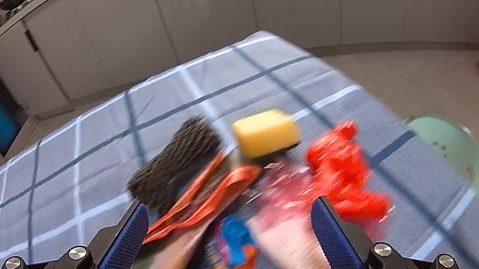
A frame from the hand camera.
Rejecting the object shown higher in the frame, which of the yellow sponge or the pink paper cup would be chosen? the pink paper cup
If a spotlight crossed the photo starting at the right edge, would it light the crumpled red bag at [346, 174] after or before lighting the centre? before
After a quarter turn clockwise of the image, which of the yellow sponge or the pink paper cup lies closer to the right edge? the yellow sponge
